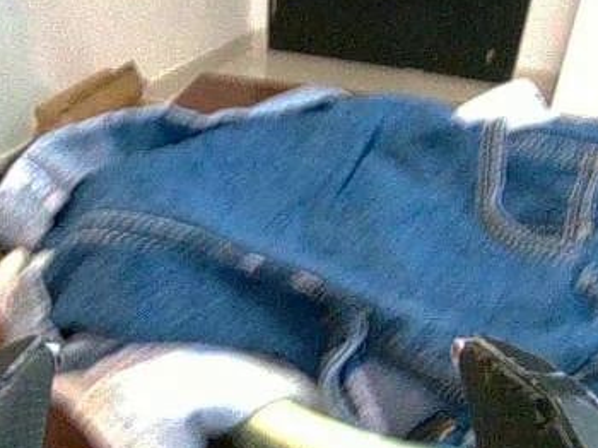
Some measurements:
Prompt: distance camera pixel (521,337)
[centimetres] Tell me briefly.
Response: Pixel (521,337) lies at roughly 25.3 centimetres from the camera.

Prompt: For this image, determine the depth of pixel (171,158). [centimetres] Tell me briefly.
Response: The camera sees pixel (171,158) at a depth of 29.4 centimetres.

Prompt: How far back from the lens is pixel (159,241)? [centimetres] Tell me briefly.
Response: Relative to the camera, pixel (159,241) sits at a depth of 24.6 centimetres.

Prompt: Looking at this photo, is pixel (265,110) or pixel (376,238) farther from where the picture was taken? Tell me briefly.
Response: Of the pair pixel (265,110) and pixel (376,238), the one farther out is pixel (265,110).

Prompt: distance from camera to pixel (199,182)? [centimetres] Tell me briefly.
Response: Pixel (199,182) has a depth from the camera of 28.2 centimetres.

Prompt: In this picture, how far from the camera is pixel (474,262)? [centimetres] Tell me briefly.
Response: The depth of pixel (474,262) is 29.0 centimetres.

